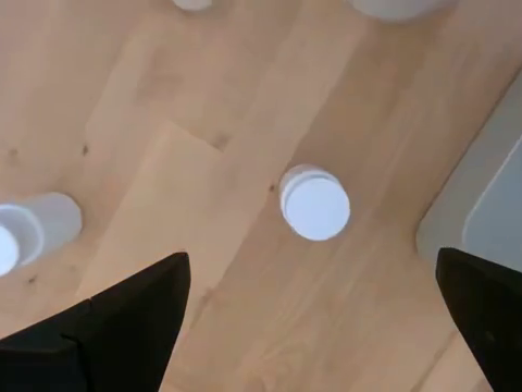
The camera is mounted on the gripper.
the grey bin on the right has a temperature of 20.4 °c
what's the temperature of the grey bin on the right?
20.4 °c

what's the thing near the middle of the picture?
a small white bottle with a white cap

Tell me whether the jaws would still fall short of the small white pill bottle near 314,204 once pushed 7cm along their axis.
yes

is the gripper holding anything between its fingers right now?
no, there's nothing gripped between the fingers.

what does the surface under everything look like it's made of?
wood

